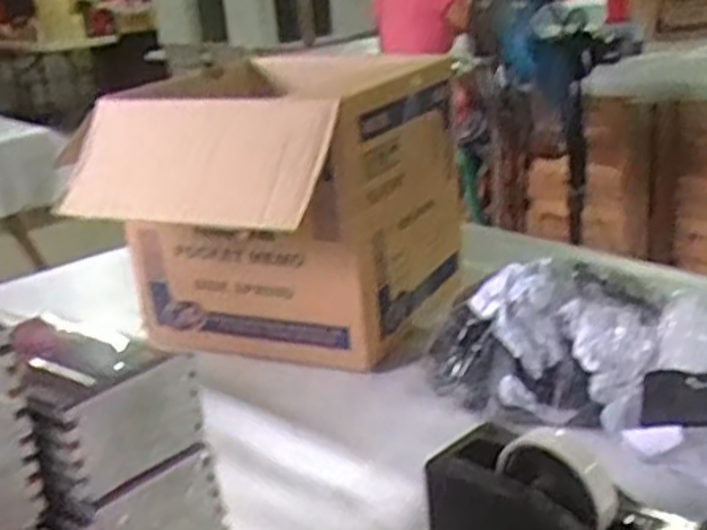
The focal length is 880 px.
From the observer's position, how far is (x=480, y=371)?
0.77 meters

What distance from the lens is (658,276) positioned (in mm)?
1080

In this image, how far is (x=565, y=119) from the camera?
2099 mm

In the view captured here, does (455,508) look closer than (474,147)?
Yes

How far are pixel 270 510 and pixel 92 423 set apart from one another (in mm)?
300

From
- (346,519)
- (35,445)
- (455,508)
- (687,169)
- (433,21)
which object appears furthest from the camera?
(433,21)

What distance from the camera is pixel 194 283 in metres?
0.97

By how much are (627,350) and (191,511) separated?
38.2cm

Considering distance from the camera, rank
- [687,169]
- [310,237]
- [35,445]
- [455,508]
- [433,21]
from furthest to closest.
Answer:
1. [433,21]
2. [687,169]
3. [310,237]
4. [455,508]
5. [35,445]

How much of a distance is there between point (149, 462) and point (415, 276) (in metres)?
0.53

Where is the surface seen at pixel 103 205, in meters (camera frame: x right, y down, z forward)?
(-0.242, -0.057, 0.859)

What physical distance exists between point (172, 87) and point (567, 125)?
128.5cm

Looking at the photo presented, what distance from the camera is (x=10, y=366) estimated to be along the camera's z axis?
1.375 ft

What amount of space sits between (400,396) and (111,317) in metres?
0.44

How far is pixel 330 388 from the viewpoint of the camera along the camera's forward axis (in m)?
0.88

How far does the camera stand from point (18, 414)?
0.43 m

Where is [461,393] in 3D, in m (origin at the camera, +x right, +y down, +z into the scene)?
(0.098, 0.117, 0.791)

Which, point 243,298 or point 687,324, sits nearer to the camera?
point 687,324

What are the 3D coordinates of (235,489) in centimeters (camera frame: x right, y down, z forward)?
(-9.9, 18.9, 73.8)

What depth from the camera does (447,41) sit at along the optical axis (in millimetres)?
2594

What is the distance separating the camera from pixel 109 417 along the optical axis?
1.513 ft

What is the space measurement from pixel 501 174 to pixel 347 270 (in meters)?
1.84
